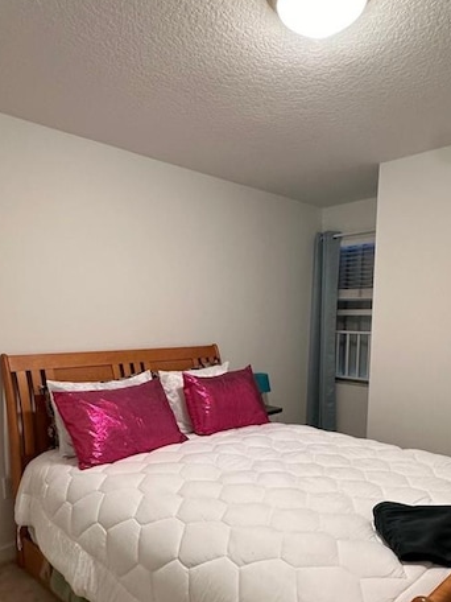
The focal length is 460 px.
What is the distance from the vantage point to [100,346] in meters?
2.97

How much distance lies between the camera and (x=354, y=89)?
2.43m

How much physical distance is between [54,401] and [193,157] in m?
1.92

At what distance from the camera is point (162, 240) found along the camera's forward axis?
336 centimetres

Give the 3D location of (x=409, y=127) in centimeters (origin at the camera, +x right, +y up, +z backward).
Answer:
(106, 95, -287)

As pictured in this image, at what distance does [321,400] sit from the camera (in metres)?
4.22

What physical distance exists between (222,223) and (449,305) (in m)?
1.77

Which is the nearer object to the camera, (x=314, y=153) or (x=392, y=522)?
(x=392, y=522)

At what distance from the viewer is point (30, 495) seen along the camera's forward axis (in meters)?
2.16

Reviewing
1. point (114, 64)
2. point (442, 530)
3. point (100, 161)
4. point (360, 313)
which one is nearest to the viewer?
point (442, 530)

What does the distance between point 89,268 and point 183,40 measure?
140cm

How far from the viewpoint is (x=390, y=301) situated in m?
3.32

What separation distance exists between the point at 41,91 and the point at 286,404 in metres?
3.06

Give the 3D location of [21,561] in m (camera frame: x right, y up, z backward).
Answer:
(-1.16, -1.48, -2.35)

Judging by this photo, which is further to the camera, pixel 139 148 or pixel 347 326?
pixel 347 326

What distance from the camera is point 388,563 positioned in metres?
1.25

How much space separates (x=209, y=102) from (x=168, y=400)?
1.63 meters

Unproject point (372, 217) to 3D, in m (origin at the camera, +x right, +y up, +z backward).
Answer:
(1.30, 0.68, -4.25)

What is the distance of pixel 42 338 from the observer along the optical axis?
2.71 meters

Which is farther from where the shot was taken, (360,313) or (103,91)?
(360,313)

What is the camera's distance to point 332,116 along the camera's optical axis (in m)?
2.74

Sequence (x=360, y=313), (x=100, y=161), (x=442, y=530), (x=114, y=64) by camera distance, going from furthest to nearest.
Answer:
(x=360, y=313) → (x=100, y=161) → (x=114, y=64) → (x=442, y=530)

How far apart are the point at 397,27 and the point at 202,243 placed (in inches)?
76.2
